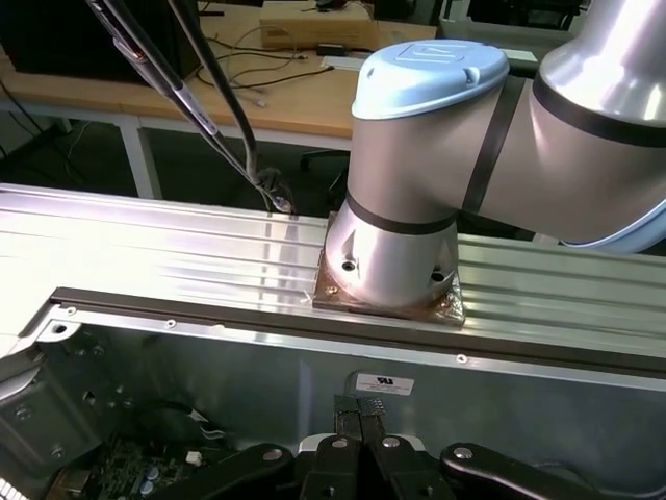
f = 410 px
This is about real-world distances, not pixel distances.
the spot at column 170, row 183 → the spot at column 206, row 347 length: 73.7 in
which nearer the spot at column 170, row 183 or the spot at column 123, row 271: the spot at column 123, row 271
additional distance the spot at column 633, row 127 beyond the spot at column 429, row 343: 2.1 in
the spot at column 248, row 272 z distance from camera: 18.3 in
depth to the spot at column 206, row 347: 8.6 in
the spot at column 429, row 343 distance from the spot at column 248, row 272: 12.0 in
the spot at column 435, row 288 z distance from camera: 16.9 in
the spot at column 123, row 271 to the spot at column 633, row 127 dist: 18.6 in
